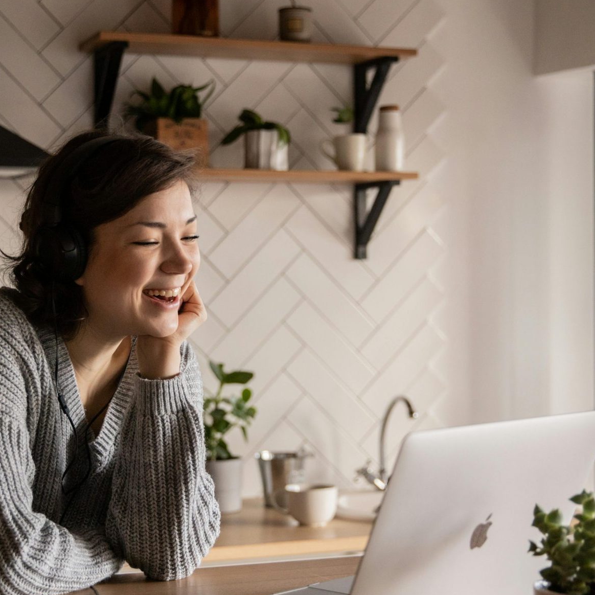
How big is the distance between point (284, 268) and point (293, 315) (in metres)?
0.13

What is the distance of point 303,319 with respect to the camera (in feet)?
9.91

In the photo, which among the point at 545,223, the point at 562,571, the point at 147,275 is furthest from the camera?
the point at 545,223

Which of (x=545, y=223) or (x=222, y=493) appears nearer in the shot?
(x=222, y=493)

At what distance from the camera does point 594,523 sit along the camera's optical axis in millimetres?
970

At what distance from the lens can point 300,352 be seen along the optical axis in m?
3.02

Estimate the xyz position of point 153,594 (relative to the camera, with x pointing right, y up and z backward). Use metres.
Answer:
(-0.18, -0.36, -1.34)

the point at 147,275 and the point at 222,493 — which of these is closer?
the point at 147,275

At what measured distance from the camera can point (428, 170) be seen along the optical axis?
10.3 ft

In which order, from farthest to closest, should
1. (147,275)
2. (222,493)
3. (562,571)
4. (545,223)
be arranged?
(545,223), (222,493), (147,275), (562,571)

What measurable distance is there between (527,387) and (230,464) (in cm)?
104

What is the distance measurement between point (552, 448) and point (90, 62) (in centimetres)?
200

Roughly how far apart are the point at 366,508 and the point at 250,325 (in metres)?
0.58

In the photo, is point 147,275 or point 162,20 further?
point 162,20

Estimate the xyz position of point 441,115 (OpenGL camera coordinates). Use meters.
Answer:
(0.41, 0.52, -3.17)

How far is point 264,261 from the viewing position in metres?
2.98

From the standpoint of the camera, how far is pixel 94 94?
2.80 m

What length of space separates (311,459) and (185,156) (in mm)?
1447

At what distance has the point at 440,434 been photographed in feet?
3.25

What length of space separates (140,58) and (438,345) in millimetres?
1151

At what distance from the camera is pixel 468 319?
3.20 m

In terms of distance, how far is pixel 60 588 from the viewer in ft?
4.37

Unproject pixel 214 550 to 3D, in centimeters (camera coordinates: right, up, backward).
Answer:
(-18, -54, -234)
